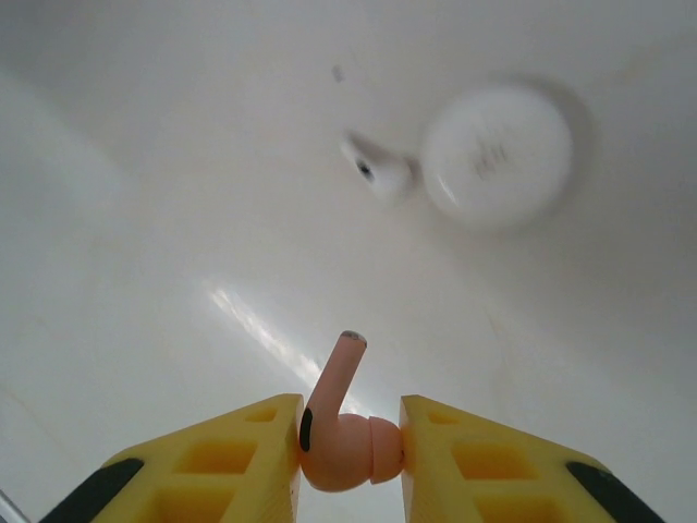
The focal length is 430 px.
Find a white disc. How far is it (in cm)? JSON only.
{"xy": [499, 147], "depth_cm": 13.9}
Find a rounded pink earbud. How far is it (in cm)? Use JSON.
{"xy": [350, 449], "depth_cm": 8.0}
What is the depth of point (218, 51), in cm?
18.5
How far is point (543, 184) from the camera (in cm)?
13.7
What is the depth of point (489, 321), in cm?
16.5
